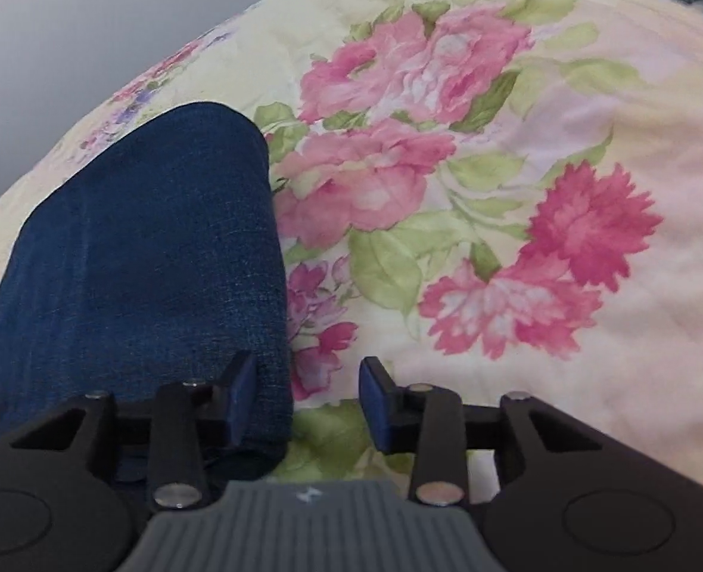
bedspread (x, y) = (x=584, y=146)
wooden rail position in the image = not in frame
